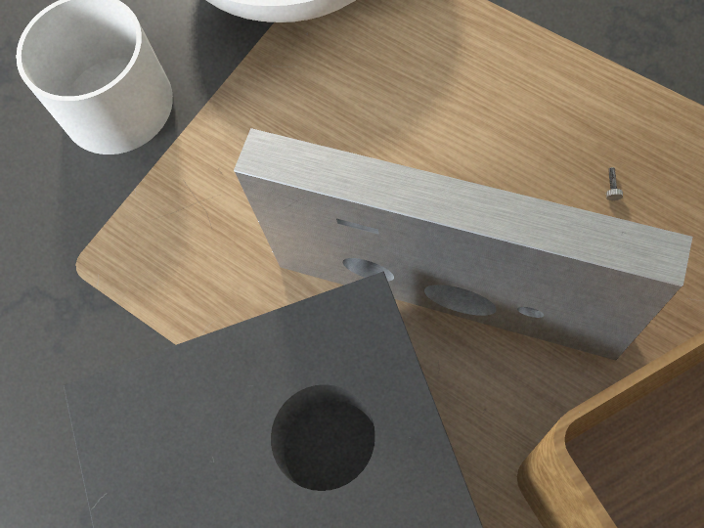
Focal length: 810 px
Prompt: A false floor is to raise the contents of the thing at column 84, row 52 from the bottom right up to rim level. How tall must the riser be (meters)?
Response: 0.061

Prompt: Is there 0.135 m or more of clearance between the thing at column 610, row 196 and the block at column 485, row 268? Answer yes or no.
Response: no

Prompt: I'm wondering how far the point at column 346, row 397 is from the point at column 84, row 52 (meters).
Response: 0.300

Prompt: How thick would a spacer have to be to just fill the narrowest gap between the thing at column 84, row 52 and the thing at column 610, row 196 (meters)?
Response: 0.283

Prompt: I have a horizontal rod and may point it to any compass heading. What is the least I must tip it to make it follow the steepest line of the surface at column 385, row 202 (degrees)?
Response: 1

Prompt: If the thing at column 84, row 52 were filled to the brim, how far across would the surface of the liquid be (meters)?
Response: 0.070

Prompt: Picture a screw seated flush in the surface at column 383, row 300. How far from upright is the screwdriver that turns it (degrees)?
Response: 0

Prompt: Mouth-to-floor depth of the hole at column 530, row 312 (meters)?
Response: 0.004

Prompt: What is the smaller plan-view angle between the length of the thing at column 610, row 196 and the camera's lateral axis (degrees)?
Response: 89

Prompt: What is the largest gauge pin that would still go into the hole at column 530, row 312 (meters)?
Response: 0.014

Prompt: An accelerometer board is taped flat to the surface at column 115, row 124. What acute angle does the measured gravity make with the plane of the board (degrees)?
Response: 0

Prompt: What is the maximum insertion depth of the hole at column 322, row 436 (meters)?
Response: 0.039

